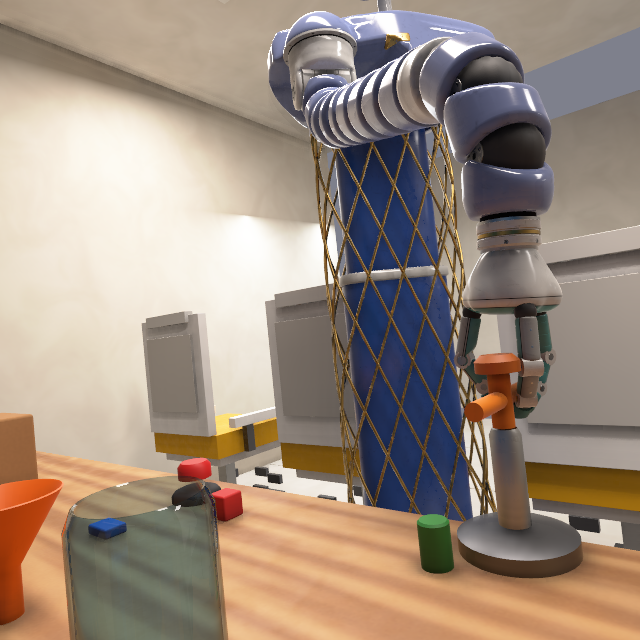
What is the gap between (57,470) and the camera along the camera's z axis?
95.2 centimetres

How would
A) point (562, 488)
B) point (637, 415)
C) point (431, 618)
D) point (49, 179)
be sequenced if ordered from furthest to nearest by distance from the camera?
point (49, 179)
point (562, 488)
point (637, 415)
point (431, 618)

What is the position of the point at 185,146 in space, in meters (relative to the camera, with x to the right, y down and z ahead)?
(-1.064, -1.373, 3.838)

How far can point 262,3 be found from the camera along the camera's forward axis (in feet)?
9.63

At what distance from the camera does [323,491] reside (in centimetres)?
327.0

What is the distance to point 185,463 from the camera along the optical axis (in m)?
0.68

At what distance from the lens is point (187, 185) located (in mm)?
3815

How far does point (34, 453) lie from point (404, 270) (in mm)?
976

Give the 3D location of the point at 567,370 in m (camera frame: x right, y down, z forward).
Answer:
(0.699, 0.143, 1.370)

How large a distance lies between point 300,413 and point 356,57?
1.31 meters

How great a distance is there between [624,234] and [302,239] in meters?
3.75

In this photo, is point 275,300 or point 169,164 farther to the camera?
point 169,164

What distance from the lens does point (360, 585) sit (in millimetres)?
402

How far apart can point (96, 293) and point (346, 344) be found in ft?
6.74

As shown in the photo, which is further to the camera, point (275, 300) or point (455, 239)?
point (275, 300)

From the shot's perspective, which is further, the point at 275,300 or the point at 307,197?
the point at 307,197

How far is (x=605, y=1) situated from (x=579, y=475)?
3.39 metres

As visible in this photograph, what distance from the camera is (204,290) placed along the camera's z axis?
384.0 cm

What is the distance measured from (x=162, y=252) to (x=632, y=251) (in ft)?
10.02

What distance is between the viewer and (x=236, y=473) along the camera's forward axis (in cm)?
303.1

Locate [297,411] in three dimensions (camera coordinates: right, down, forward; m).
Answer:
(-0.094, 0.381, 2.017)

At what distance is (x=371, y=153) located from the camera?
4.665ft

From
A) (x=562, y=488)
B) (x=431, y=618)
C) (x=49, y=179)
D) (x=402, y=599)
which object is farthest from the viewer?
(x=49, y=179)
